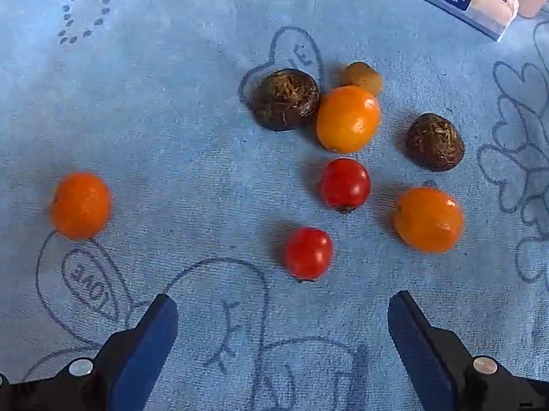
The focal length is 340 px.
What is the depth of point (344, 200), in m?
0.18
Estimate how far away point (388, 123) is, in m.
0.22
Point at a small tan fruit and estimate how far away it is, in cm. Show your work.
Position in the image: (362, 77)
Edge pixels: (343, 70), (382, 84)
Span in the image = √((382 - 343)² + (84 - 70)²) = 41 px
Physical span ≈ 2.6 cm
Distance = focal length × physical span / span in the image = 340 × 2.6 / 41 = 21.6 cm
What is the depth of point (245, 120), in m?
0.21
